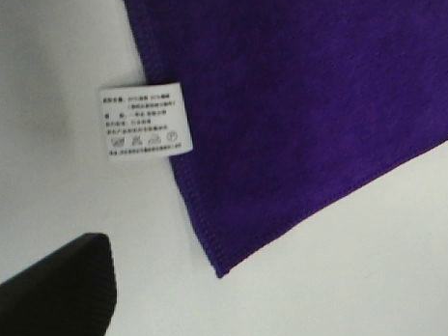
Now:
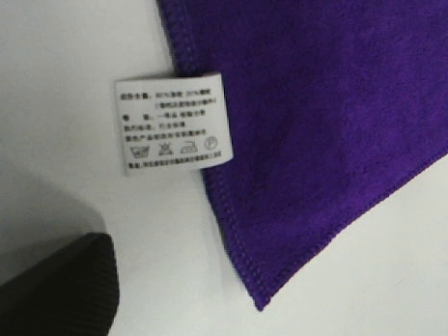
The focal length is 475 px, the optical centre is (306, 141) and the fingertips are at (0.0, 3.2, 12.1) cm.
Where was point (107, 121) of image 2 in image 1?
[93, 119]
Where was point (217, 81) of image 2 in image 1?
[176, 88]
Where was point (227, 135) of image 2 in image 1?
[186, 131]
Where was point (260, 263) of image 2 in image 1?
[222, 239]
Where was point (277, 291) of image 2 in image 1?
[237, 264]
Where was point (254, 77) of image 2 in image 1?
[213, 87]
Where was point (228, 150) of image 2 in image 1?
[187, 142]
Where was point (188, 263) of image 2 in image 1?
[160, 237]
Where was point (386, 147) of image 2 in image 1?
[344, 150]
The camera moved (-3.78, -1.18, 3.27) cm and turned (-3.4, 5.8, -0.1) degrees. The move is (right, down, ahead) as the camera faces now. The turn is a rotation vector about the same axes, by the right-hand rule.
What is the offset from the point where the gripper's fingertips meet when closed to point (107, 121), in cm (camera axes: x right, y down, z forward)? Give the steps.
In image 1: (93, 119)
Lens distortion: small
Without the rotation = (93, 119) rotated by (3.4, -5.8, 0.1) degrees = (31, 88)
Disparity in x = 31 − 107 = -76 px
Pixels from centre = 31 − 306 = -275 px
Depth = (focal length × move right − pixels from centre × move ahead) / disparity = (475 × (-3.78) − (-275) × 3.27) / (-76) = (-1795.5 − (-899.25)) / (-76) = -896.25 / (-76) = 11.8 cm
Right of the camera = (x − centre x) × depth / focal length = (107 − 306) × 11.8 / 475 = -4.9 cm
Down from the camera = (y − centre y) × depth / focal length = (121 − 141) × 11.8 / 475 = -0.5 cm
From the fingertips = (right, down, depth) − fingertips = (-4.9, -0.5, 11.8) − (0.0, 3.2, 12.1) = (-4.9, -3.7, -0.3) cm
Would closing now pinch that exact spot? no
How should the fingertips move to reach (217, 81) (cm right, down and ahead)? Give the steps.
In image 1: (176, 88)
Lens distortion: small
Without the rotation = (176, 88) rotated by (3.4, -5.8, 0.1) degrees = (121, 57)
Disparity in x = 121 − 217 = -96 px
Pixels from centre = 121 − 306 = -185 px
Depth = (focal length × move right − pixels from centre × move ahead) / disparity = (475 × (-3.78) − (-185) × 3.27) / (-96) = (-1795.5 − (-604.95)) / (-96) = -1190.55 / (-96) = 12.4 cm
Right of the camera = (x − centre x) × depth / focal length = (217 − 306) × 12.4 / 475 = -2.3 cm
Down from the camera = (y − centre y) × depth / focal length = (81 − 141) × 12.4 / 475 = -1.6 cm
From the fingertips = (right, down, depth) − fingertips = (-2.3, -1.6, 12.4) − (0.0, 3.2, 12.1) = (-2.3, -4.8, 0.3) cm
Would closing now pinch that exact spot? no
